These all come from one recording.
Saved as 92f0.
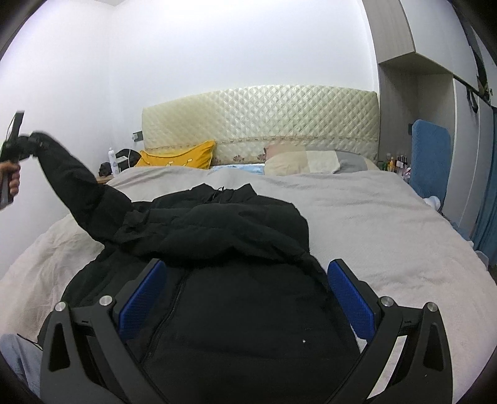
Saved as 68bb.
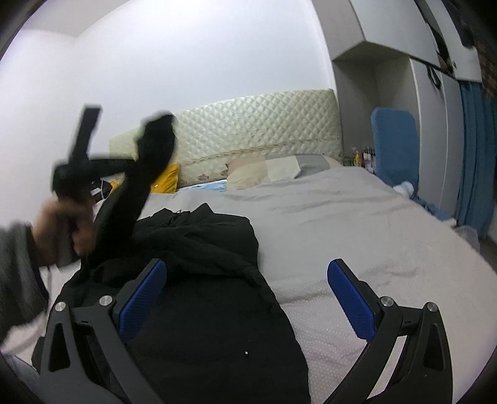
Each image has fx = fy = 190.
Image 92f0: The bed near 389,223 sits 45.8 centimetres from the camera.
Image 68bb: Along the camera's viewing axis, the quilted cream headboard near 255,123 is 111.8 centimetres out.
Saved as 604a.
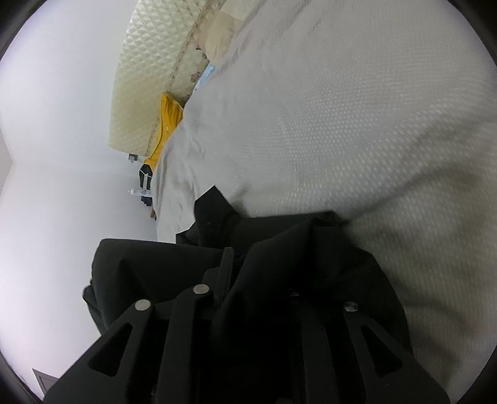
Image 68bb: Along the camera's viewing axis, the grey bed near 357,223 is 48.0 centimetres out.
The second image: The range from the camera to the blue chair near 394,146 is 72.6 centimetres.
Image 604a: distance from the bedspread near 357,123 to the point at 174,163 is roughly 77.5 centimetres
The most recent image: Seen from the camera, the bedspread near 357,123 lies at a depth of 13.4 centimetres.
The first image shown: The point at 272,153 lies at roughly 106.7 centimetres from the camera.
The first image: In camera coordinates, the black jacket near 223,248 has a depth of 33.7 centimetres.
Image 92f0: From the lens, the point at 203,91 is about 115.2 centimetres away.
